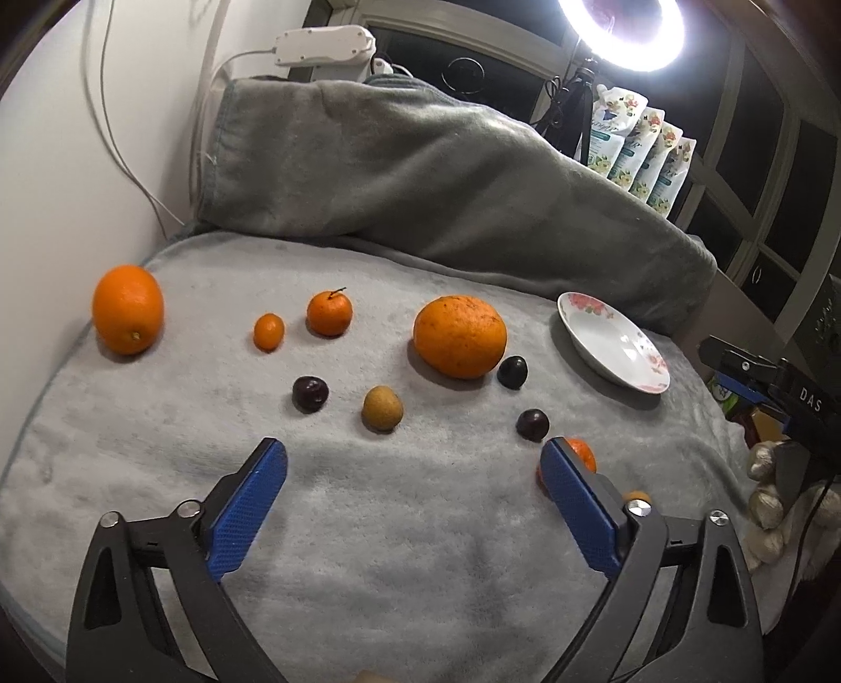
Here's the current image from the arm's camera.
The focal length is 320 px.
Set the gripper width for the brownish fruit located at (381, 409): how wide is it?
That'd be about 2.6 cm.
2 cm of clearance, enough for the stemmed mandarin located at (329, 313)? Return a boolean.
false
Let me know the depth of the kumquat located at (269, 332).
It's roughly 21.8 cm from the lens.
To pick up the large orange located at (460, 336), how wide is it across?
Just about 7.1 cm.
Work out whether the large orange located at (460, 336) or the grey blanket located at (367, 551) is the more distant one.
Farther: the large orange
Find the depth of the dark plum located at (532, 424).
Approximately 22.0 cm.
